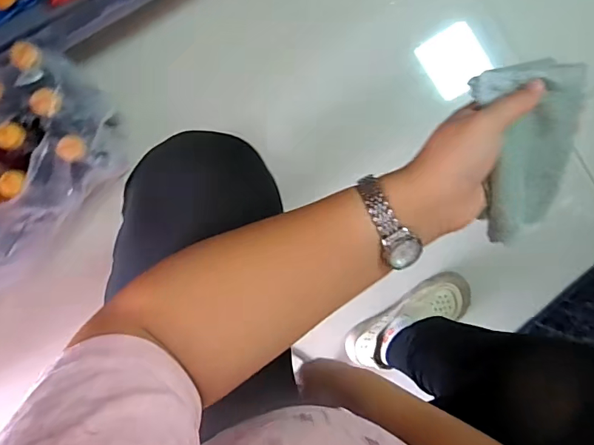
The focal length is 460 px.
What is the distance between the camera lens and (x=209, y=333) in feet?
1.049

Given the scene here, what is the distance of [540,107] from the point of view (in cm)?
32.6

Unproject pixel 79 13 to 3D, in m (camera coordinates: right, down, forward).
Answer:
(-0.324, -0.313, 0.682)

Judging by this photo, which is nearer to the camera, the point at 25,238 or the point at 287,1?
the point at 25,238

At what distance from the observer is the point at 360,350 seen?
0.846 meters

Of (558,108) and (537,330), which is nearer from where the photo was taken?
(558,108)

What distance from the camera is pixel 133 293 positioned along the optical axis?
12.18 inches

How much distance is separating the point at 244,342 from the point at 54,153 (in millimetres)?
415

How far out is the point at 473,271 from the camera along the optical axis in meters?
1.077

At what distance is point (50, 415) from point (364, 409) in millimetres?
351

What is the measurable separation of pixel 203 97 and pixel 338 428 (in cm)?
72.2

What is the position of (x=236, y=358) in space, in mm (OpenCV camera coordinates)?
(-43, 96, 333)

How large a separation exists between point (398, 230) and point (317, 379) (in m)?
0.311

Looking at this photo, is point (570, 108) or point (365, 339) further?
point (365, 339)

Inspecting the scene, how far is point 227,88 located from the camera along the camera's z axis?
0.912 metres

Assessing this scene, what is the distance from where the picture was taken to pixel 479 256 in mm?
1073

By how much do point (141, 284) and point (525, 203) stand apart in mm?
293

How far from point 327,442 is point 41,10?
681 mm

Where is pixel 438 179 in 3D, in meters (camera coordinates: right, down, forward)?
(0.095, -0.029, 0.307)

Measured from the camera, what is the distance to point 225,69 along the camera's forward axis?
90.2 cm

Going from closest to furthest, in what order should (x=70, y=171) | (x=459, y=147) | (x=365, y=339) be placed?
(x=459, y=147)
(x=70, y=171)
(x=365, y=339)

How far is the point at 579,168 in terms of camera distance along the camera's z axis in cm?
92.8

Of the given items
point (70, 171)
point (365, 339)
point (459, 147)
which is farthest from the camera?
point (365, 339)
